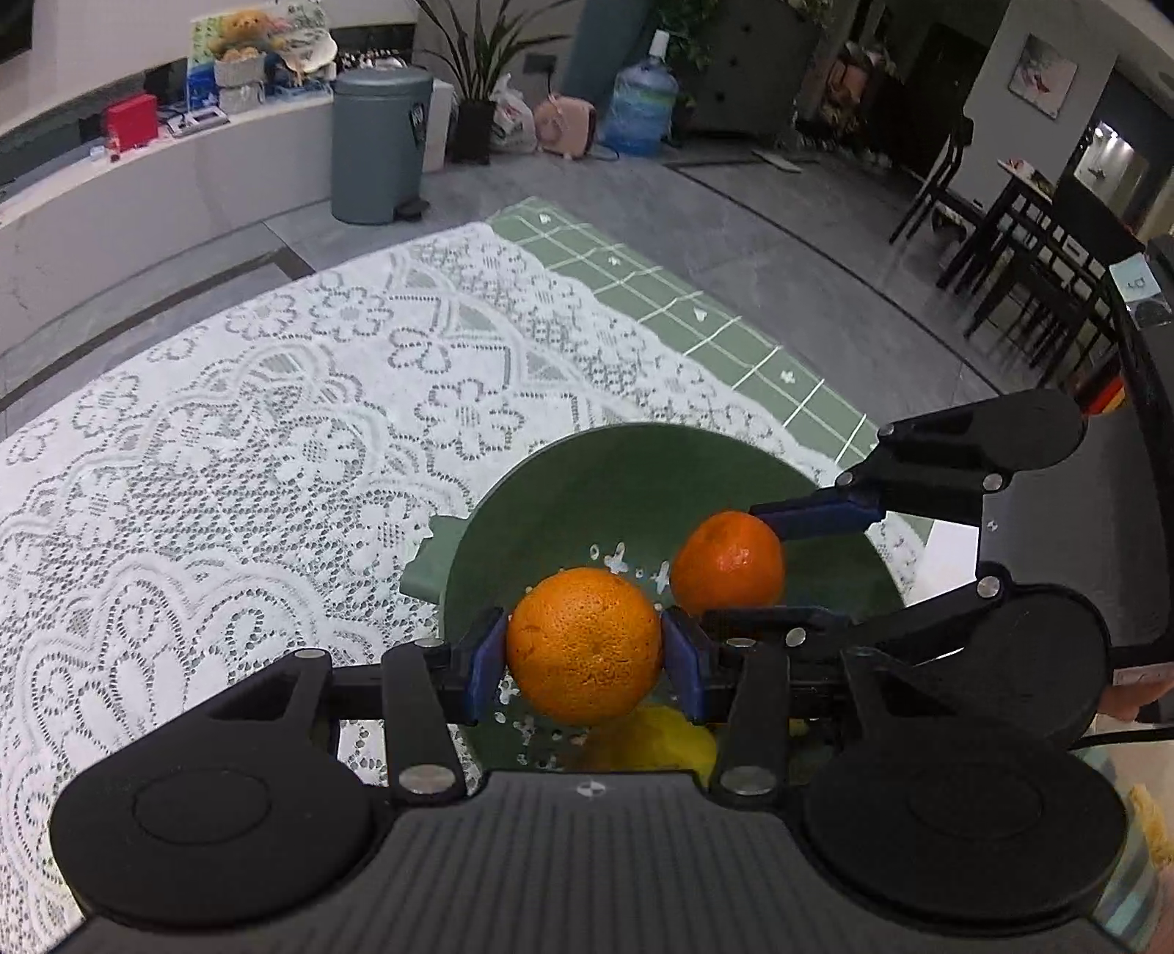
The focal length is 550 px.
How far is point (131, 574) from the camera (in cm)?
21.2
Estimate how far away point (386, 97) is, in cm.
96.1
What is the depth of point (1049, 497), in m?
0.121
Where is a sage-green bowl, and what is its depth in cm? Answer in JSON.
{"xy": [617, 498], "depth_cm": 26.5}
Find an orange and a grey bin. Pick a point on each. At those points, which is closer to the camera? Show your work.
Orange: at (585, 634), depth: about 13.5 cm
Grey bin: at (381, 107), depth: about 97.9 cm
Compare the depths: 13.5 < 97.9
Answer: orange
